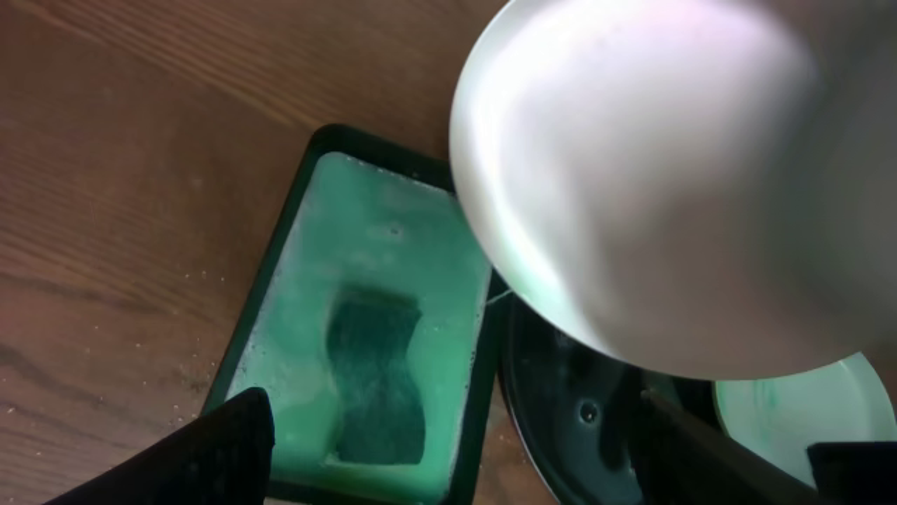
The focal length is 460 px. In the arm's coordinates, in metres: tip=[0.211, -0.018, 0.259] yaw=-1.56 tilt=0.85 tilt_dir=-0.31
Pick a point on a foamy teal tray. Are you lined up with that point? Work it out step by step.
Foamy teal tray: at (334, 139)
Where the gripper would land if it went straight down: (327, 412)
Gap right in the picture ≈ -0.017 m
Gap up in the picture ≈ 0.210 m
Picture right, in the arm's axes = (cos(yaw), sin(yaw)) = (cos(-1.56), sin(-1.56)) = (0.011, -1.000)
Picture up, in the arm's axes = (-sin(yaw), cos(yaw)) = (1.000, 0.011)
Move = gap right × picture right + gap up × picture up = -0.017 × (0.011, -1.000) + 0.210 × (1.000, 0.011) = (0.210, 0.019) m
Goal = tip + move = (0.211, -0.018) + (0.210, 0.019) = (0.421, 0.001) m
Distance to move = √(0.210² + 0.019²) = 0.211 m
Lined up (within 0.02 m)? 0.211 ≥ 0.02, so no
